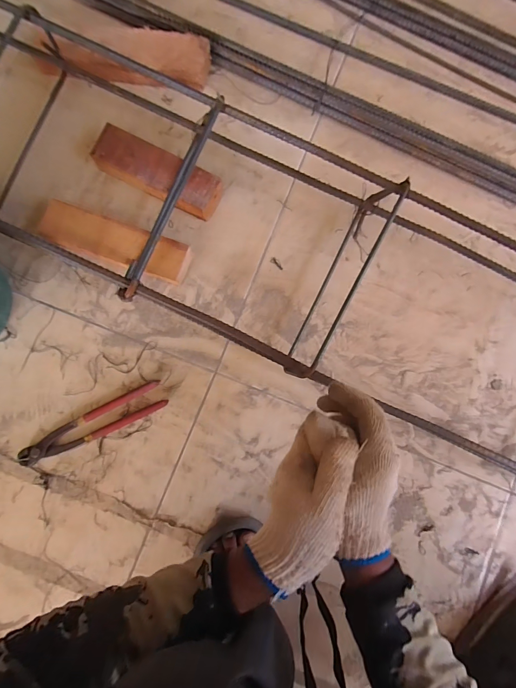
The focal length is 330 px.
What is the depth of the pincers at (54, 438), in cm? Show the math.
Opposite edges: (17, 455), (157, 385)
Actual size ≈ 23.6 cm
Apparent size = √((157 − 17)² + (455 − 385)²) = 157 px
Depth = focal length × actual size / apparent size = 330 × 23.6 / 157 = 49.6 cm
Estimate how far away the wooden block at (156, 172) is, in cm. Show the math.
Opposite edges: (95, 142), (218, 204)
Actual size ≈ 21.7 cm
Apparent size = √((218 − 95)² + (204 − 142)²) = 138 px
Depth = focal length × actual size / apparent size = 330 × 21.7 / 138 = 51.9 cm
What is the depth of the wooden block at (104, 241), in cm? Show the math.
Opposite edges: (40, 218), (186, 268)
Actual size ≈ 23.7 cm
Apparent size = √((186 − 40)² + (268 − 218)²) = 154 px
Depth = focal length × actual size / apparent size = 330 × 23.7 / 154 = 50.8 cm
